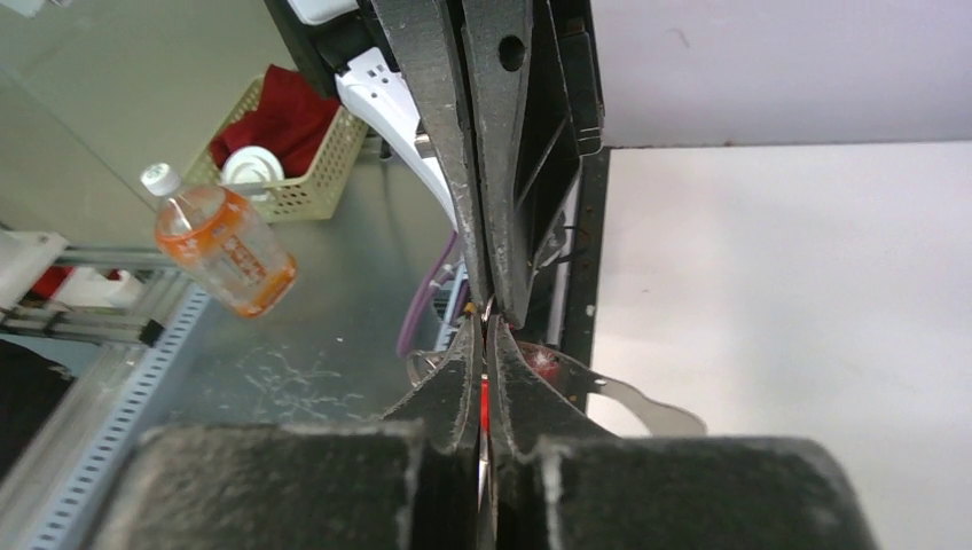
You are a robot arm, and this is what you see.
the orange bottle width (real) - 0.095 metres
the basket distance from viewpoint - 0.668 metres
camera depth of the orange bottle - 0.512 metres
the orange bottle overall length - 0.198 metres
